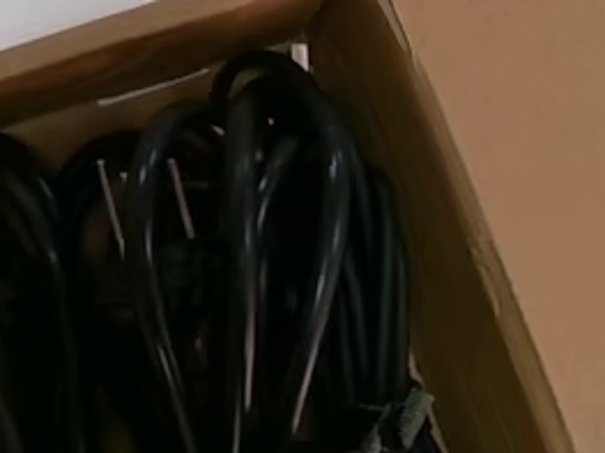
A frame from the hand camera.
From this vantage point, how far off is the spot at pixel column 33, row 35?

It's 23.1 cm away.

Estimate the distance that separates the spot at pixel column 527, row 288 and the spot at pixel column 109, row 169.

Around 9.7 cm.

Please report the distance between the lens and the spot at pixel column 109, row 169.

The camera is 20.6 cm from the spot at pixel column 109, row 169.

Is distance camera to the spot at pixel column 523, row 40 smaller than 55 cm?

yes

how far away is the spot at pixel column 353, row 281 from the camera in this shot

Approximately 18.1 cm.

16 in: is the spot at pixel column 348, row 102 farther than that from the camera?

no

